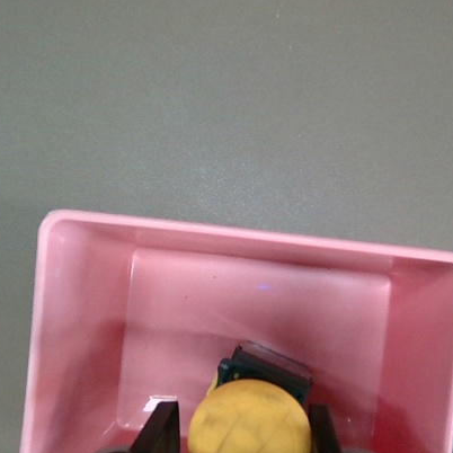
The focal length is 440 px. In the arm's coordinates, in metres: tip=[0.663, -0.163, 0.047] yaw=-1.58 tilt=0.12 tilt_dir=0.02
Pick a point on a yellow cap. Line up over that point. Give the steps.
Yellow cap: pixel (250, 434)
Spot straight below the gripper: (245, 428)
Gap right in the image ≈ 0.003 m
Gap up in the image ≈ 0.011 m
Image right, in the arm's axes = (cos(yaw), sin(yaw)) = (cos(-1.58), sin(-1.58)) = (-0.009, -1.000)
Image up, in the arm's axes = (-sin(yaw), cos(yaw)) = (1.000, -0.009)
Move = gap right × image right + gap up × image up = 0.003 × (-0.009, -1.000) + 0.011 × (1.000, -0.009) = (0.011, -0.003) m
Goal = tip + move = (0.663, -0.163) + (0.011, -0.003) = (0.674, -0.166) m
Length of the move = √(0.011² + (-0.003)²) = 0.011 m
Lined up before the move (within 0.02 m)? 0.011 < 0.02, so yes
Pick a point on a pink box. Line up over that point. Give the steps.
Pink box: pixel (144, 302)
Spot straight below the gripper: (245, 428)
Gap right in the image ≈ -0.051 m
Gap up in the image ≈ 0.045 m
Image right, in the arm's axes = (cos(yaw), sin(yaw)) = (cos(-1.58), sin(-1.58)) = (-0.009, -1.000)
Image up, in the arm's axes = (-sin(yaw), cos(yaw)) = (1.000, -0.009)
Move = gap right × image right + gap up × image up = -0.051 × (-0.009, -1.000) + 0.045 × (1.000, -0.009) = (0.045, 0.051) m
Goal = tip + move = (0.663, -0.163) + (0.045, 0.051) = (0.708, -0.112) m
Length of the move = √(0.045² + 0.051²) = 0.068 m
Lined up before the move (within 0.02 m)? 0.068 ≥ 0.02, so no
